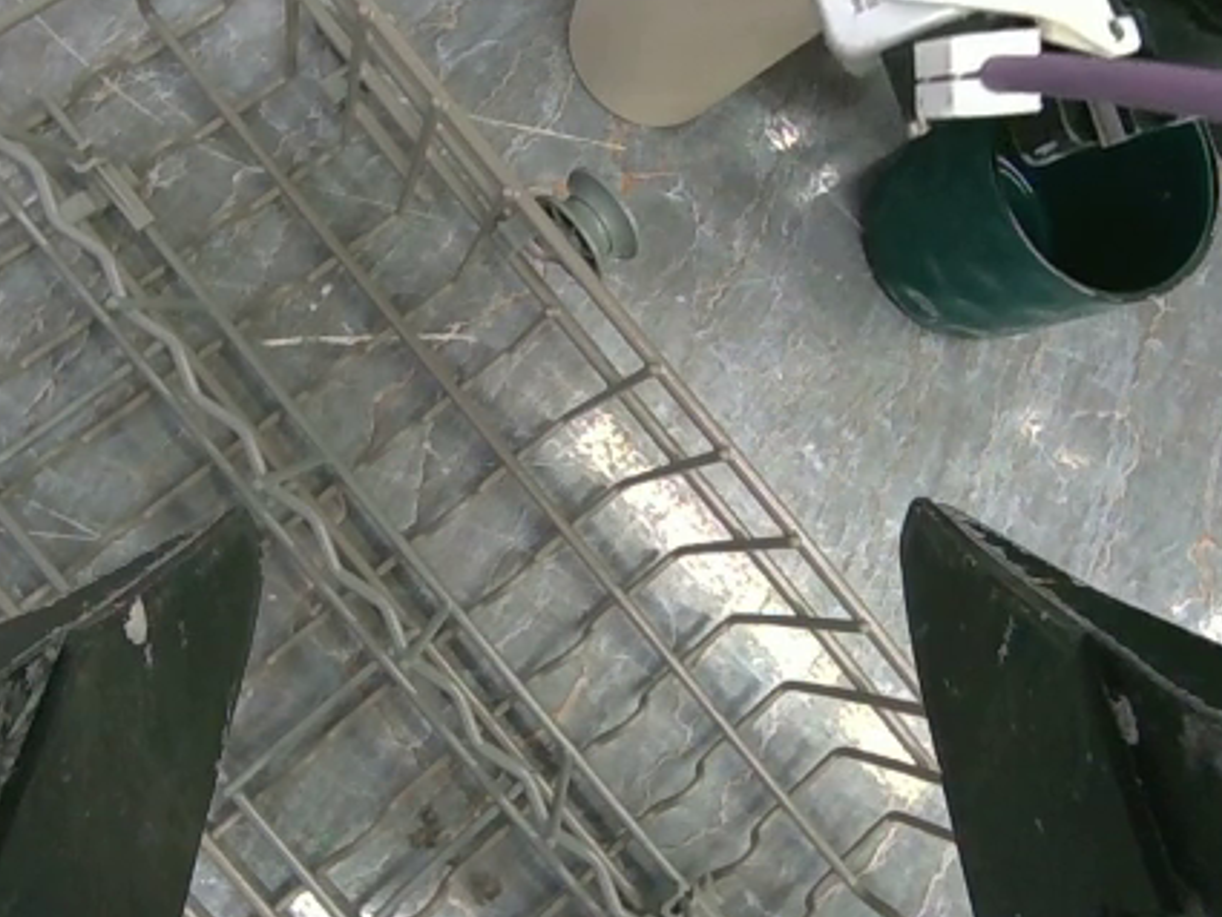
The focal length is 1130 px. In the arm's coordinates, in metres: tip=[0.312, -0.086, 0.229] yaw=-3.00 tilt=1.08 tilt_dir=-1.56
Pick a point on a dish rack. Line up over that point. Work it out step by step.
Dish rack: at (79, 231)
Spot straight below the gripper: (434, 576)
Offset right in the picture: about -0.104 m
Offset up in the picture: about 0.097 m
Picture right, in the arm's axes = (cos(yaw), sin(yaw)) = (cos(-3.00), sin(-3.00)) = (-0.990, -0.141)
Picture up, in the arm's axes = (-sin(yaw), cos(yaw)) = (0.141, -0.990)
Move = offset right * picture right + offset up * picture up = -0.104 * (-0.990, -0.141) + 0.097 * (0.141, -0.990) = (0.117, -0.081) m
Goal = tip + move = (0.312, -0.086) + (0.117, -0.081) = (0.429, -0.167) m
Length of the move = sqrt(0.117^2 + (-0.081)^2) = 0.142 m
Lined up before the move (within 0.02 m)? 0.142 >= 0.02, so no
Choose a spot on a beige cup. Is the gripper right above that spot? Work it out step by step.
Beige cup: at (694, 1)
Spot straight below the gripper: (434, 576)
Offset right in the picture: about 0.060 m
Offset up in the picture: about 0.152 m
Picture right, in the arm's axes = (cos(yaw), sin(yaw)) = (cos(-3.00), sin(-3.00)) = (-0.990, -0.141)
Picture up, in the arm's axes = (-sin(yaw), cos(yaw)) = (0.141, -0.990)
Move = offset right * picture right + offset up * picture up = 0.060 * (-0.990, -0.141) + 0.152 * (0.141, -0.990) = (-0.038, -0.159) m
Goal = tip + move = (0.312, -0.086) + (-0.038, -0.159) = (0.274, -0.245) m
Length of the move = sqrt((-0.038)^2 + (-0.159)^2) = 0.163 m
Lined up (within 0.02 m)? 0.163 >= 0.02, so no
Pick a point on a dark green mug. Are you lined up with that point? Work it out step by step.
Dark green mug: at (987, 245)
Spot straight below the gripper: (434, 576)
Offset right in the picture: about 0.168 m
Offset up in the picture: about 0.101 m
Picture right, in the arm's axes = (cos(yaw), sin(yaw)) = (cos(-3.00), sin(-3.00)) = (-0.990, -0.141)
Picture up, in the arm's axes = (-sin(yaw), cos(yaw)) = (0.141, -0.990)
Move = offset right * picture right + offset up * picture up = 0.168 * (-0.990, -0.141) + 0.101 * (0.141, -0.990) = (-0.152, -0.124) m
Goal = tip + move = (0.312, -0.086) + (-0.152, -0.124) = (0.160, -0.210) m
Length of the move = sqrt((-0.152)^2 + (-0.124)^2) = 0.196 m
Lined up (within 0.02 m)? 0.196 >= 0.02, so no
